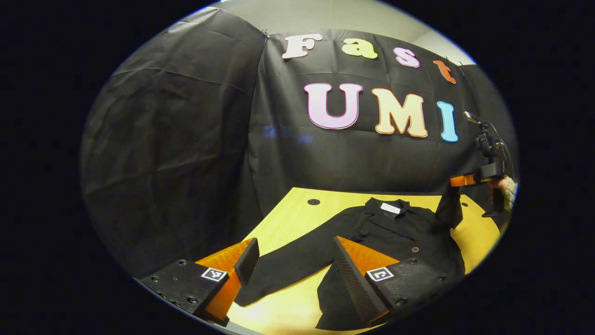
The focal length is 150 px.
1. From this vantage point, how far off is the yellow counter at 288,214? Say it as you would aloud.
Nineteen inches
2. In this picture, how far from the camera is the spot at 267,274? Say it as you would aloud.
Nine inches
3. From this vantage point, how far off is the black jacket at 372,232? Say it as you would aloud.
Twelve inches
4. Depth ordering question: the spot at 227,200 in front of the spot at 240,161 relative to the camera? True or false?
True
